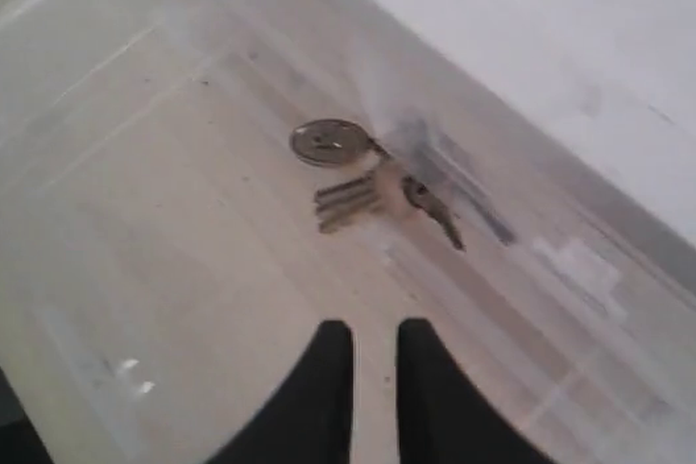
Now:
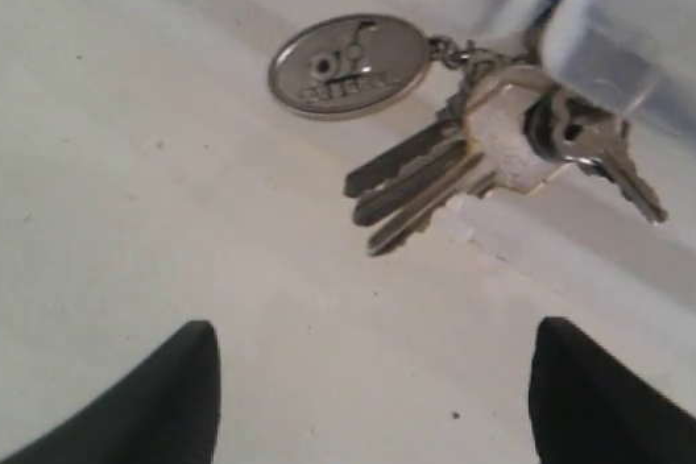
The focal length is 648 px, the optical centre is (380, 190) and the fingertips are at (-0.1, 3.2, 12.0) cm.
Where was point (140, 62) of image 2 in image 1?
[237, 131]
